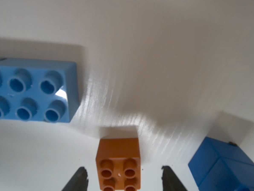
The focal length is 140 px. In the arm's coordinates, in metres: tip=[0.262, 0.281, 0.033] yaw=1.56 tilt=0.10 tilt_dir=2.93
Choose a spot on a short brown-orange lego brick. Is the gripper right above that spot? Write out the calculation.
Short brown-orange lego brick: pixel (118, 166)
Spot straight below the gripper: (121, 168)
Offset right in the picture ~ -0.002 m
Offset up in the picture ~ 0.000 m
Picture right, in the arm's axes = (cos(yaw), sin(yaw)) = (cos(1.56), sin(1.56)) = (0.011, 1.000)
Picture up, in the arm's axes = (-sin(yaw), cos(yaw)) = (-1.000, 0.011)
Move = offset right * picture right + offset up * picture up = -0.002 * (0.011, 1.000) + 0.000 * (-1.000, 0.011) = (0.000, -0.002) m
New position = tip + move = (0.262, 0.281) + (0.000, -0.002) = (0.262, 0.279) m
Length of the move = sqrt(0.000**2 + (-0.002)**2) = 0.002 m
Lined up (within 0.02 m)? 0.002 < 0.02, so yes
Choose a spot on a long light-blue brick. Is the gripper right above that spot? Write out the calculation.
Long light-blue brick: pixel (12, 90)
Spot straight below the gripper: (121, 168)
Offset right in the picture ~ -0.062 m
Offset up in the picture ~ 0.054 m
Picture right, in the arm's axes = (cos(yaw), sin(yaw)) = (cos(1.56), sin(1.56)) = (0.011, 1.000)
Picture up, in the arm's axes = (-sin(yaw), cos(yaw)) = (-1.000, 0.011)
Move = offset right * picture right + offset up * picture up = -0.062 * (0.011, 1.000) + 0.054 * (-1.000, 0.011) = (-0.055, -0.061) m
New position = tip + move = (0.262, 0.281) + (-0.055, -0.061) = (0.207, 0.220) m
Length of the move = sqrt((-0.055)**2 + (-0.061)**2) = 0.082 m
Lined up (within 0.02 m)? 0.082 >= 0.02, so no
